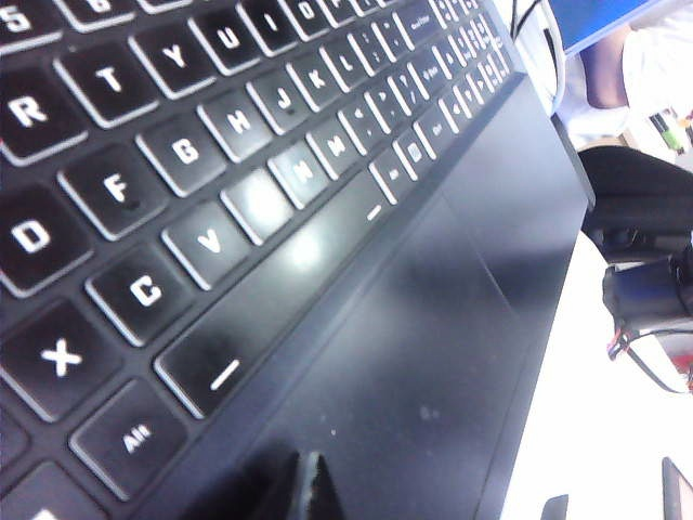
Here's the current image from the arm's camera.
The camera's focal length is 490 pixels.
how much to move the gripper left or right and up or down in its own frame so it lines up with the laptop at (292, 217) 0.7 cm left, 2.9 cm up.
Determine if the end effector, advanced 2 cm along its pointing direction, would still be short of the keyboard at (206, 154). Yes.
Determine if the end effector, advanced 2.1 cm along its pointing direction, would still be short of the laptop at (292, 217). Yes.
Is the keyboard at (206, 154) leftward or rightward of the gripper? left
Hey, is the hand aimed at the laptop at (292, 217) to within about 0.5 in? No.
